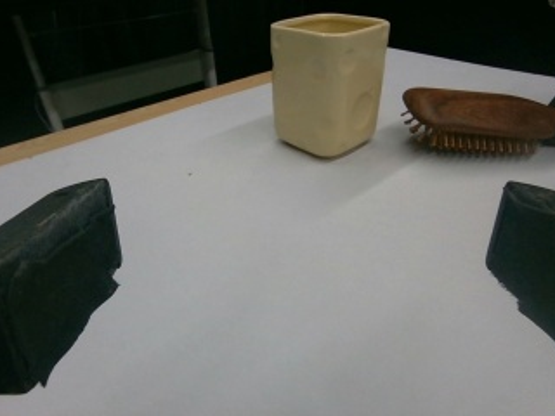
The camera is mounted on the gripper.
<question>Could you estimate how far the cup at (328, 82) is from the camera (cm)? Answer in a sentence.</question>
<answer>Measured from the camera, the cup at (328, 82) is 30.0 cm away.</answer>
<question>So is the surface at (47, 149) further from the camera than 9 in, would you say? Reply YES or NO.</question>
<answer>YES</answer>
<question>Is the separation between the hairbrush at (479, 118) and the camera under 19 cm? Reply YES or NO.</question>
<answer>NO</answer>
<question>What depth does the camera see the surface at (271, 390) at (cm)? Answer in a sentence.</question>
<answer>The surface at (271, 390) sits 17.1 cm from the camera.</answer>
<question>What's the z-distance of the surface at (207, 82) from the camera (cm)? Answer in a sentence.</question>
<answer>Looking through the camera, the surface at (207, 82) is about 181.1 cm away.</answer>
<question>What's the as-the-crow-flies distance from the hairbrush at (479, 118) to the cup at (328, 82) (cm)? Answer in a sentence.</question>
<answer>Between the hairbrush at (479, 118) and the cup at (328, 82), the distance is 14.4 cm.</answer>
